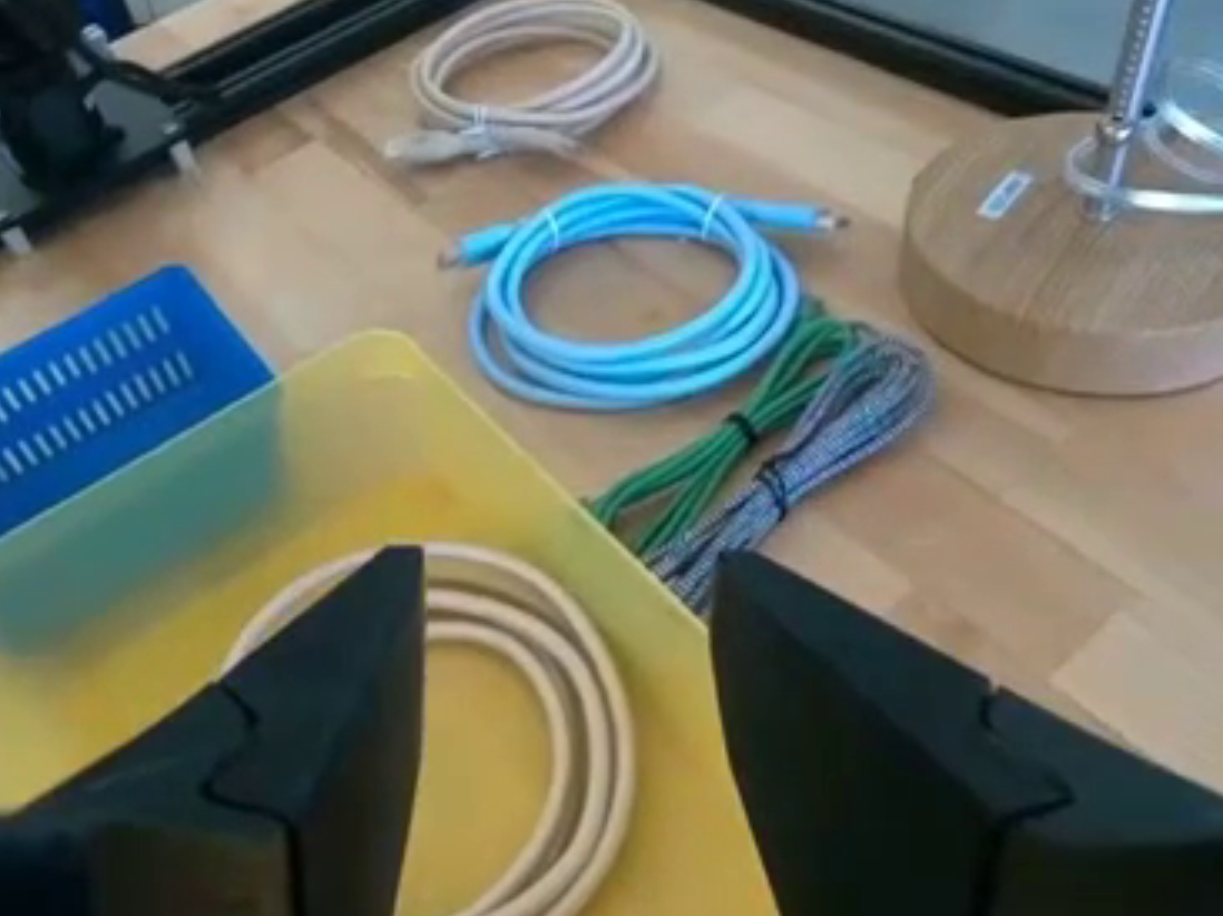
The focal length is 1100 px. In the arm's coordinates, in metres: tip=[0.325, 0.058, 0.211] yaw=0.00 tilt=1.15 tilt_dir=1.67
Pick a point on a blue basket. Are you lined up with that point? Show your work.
Blue basket: pixel (75, 399)
Spot straight below the gripper: below the image
Offset right in the image ≈ -0.239 m
Offset up in the image ≈ 0.277 m
Image right, in the arm's axes = (cos(yaw), sin(yaw)) = (cos(0.00), sin(0.00)) = (1.000, 0.000)
Image up, in the arm's axes = (-sin(yaw), cos(yaw)) = (0.000, 1.000)
Move = offset right * image right + offset up * image up = -0.239 * (1.000, 0.000) + 0.277 * (0.000, 1.000) = (-0.239, 0.277) m
New position = tip + move = (0.325, 0.058) + (-0.239, 0.277) = (0.086, 0.335) m
Length of the move = sqrt((-0.239)^2 + 0.277^2) = 0.366 m
Lined up (within 0.02 m)? 0.366 >= 0.02, so no
